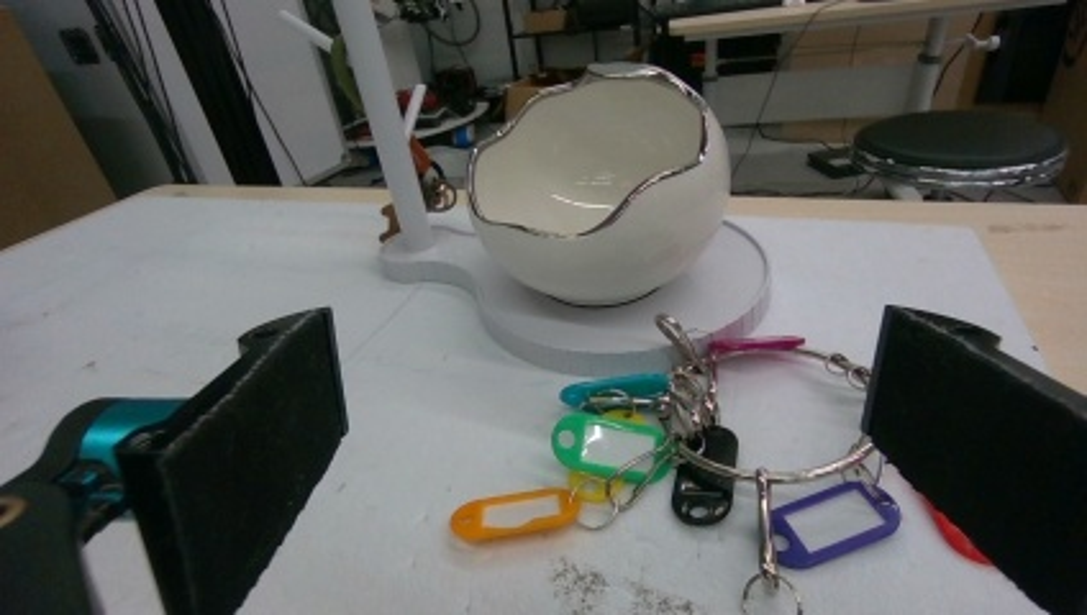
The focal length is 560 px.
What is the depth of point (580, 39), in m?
2.905
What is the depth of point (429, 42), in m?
3.154
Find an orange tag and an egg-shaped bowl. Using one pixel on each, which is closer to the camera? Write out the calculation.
Orange tag: pixel (514, 513), depth ≈ 20.6 cm
Egg-shaped bowl: pixel (596, 180), depth ≈ 33.2 cm
Depths: 20.6 < 33.2
Closer to the camera: orange tag
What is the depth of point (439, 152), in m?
2.854
